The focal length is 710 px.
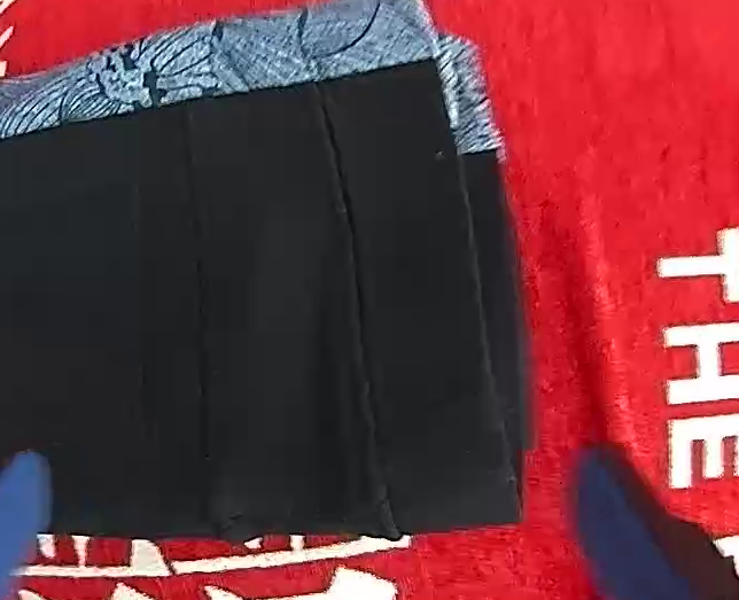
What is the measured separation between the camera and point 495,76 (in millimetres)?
313

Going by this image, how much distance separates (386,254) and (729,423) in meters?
0.171

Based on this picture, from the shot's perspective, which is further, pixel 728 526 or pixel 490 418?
pixel 728 526

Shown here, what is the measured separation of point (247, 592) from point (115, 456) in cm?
10.4

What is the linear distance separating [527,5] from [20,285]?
0.263 metres

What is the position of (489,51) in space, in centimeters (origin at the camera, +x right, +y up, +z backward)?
(5.8, 11.6, -31.5)

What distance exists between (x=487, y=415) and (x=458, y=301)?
0.129 ft

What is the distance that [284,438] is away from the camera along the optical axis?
0.233 meters

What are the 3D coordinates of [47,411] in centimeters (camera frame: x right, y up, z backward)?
(-12.2, -4.4, -25.0)

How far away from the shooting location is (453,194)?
0.794 feet

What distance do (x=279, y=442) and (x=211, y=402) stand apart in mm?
28

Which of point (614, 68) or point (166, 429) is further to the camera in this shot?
point (614, 68)

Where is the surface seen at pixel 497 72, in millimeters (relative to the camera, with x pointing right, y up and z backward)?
(60, 104, -313)

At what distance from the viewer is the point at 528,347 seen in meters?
0.245

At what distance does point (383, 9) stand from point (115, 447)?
0.617 ft

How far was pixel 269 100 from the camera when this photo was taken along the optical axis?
0.826ft

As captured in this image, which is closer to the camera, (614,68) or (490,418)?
(490,418)

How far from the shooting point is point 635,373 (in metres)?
0.285

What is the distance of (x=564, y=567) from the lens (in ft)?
0.930

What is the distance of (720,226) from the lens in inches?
11.36

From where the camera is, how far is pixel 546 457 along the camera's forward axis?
0.936 ft
